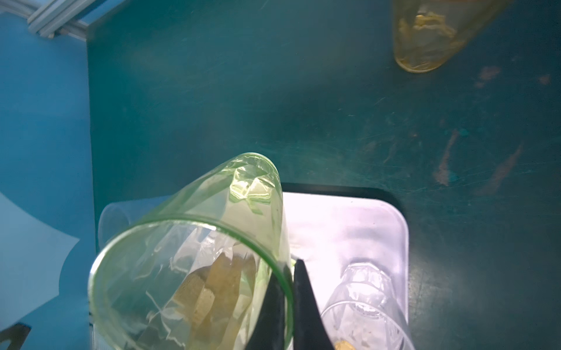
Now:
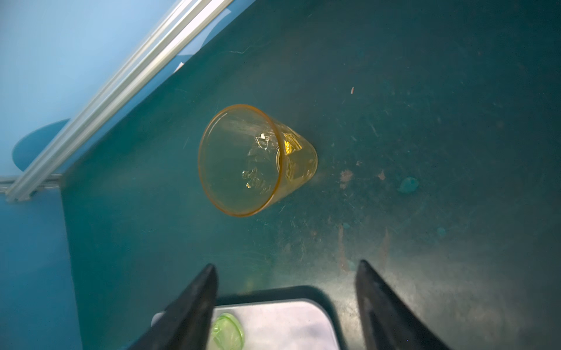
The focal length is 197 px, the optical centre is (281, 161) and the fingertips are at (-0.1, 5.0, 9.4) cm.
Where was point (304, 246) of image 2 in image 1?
[394, 147]
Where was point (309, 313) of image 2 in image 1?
[377, 216]
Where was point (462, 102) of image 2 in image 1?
out of view
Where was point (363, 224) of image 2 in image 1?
[489, 134]
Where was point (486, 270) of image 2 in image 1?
out of view
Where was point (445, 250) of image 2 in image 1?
out of view
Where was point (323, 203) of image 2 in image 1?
[440, 102]
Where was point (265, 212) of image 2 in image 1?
[353, 101]
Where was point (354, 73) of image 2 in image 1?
out of view
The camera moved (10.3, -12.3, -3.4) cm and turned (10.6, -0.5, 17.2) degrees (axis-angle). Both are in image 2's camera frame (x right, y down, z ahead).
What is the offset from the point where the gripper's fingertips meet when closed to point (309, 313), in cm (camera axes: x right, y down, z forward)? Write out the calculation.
Same point in image 1: (377, 216)
Lens distortion: small
Without the rotation = (377, 216) rotated by (-10.6, 0.5, -17.2) degrees = (403, 223)
Shift in x = 403 - 309 = 94 px
Pixels from centre = 403 - 281 = 122 px
Depth = (focal length × move right - pixels from centre × move ahead) / shift = (197 × 10.3 - 122 × (-3.4)) / 94 = (2029.1 - (-414.8)) / 94 = 2443.9 / 94 = 26.0 cm
Right of the camera ≈ 3.7 cm
Down from the camera ≈ 18.9 cm
Offset = (right, down, depth) - fingertips = (3.7, 18.9, 26.0) - (-0.1, 5.0, 9.4) = (3.8, 13.9, 16.6) cm
Would closing now pinch that exact spot? no
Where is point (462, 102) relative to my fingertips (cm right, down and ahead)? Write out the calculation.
Same point in image 1: out of view, so can't triangulate
Depth ≈ 20.0 cm
Right of the camera ≈ 18.4 cm
Down from the camera ≈ -5.6 cm
Offset = (right, down, depth) - fingertips = (18.4, -5.6, 20.0) - (-0.1, 5.0, 9.4) = (18.5, -10.6, 10.6) cm
Would closing now pinch that exact spot? no
